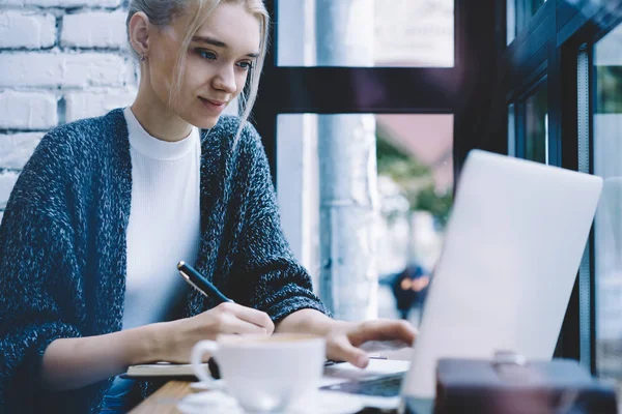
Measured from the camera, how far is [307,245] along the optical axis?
186 cm

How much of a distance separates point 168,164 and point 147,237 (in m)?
0.16

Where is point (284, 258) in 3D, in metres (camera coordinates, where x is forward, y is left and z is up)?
(1.33, 0.05, -0.10)

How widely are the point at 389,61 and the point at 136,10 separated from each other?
0.69 m

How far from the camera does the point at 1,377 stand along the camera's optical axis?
3.35 ft

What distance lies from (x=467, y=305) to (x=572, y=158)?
2.56ft

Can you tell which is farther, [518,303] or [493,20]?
[493,20]

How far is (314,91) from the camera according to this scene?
180 centimetres

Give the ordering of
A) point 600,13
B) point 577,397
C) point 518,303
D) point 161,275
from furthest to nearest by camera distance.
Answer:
1. point 161,275
2. point 600,13
3. point 518,303
4. point 577,397

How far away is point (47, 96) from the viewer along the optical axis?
5.42 ft

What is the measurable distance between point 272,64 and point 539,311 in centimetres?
123

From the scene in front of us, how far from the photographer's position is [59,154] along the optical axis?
1.27m

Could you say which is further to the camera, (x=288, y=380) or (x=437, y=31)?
(x=437, y=31)

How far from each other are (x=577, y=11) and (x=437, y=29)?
24.9 inches

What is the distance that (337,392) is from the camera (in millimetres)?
764

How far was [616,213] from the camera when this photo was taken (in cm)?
117

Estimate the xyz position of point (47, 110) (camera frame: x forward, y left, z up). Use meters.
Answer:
(1.65, 0.62, 0.23)

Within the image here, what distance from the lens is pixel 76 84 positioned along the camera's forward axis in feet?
5.41

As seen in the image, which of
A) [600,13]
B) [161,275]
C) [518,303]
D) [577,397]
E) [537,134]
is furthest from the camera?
[537,134]

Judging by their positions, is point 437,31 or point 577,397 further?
point 437,31

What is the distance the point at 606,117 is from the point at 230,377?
906 mm

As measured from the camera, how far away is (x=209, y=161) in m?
1.48

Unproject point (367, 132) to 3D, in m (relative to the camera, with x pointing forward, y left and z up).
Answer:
(1.83, -0.15, 0.19)
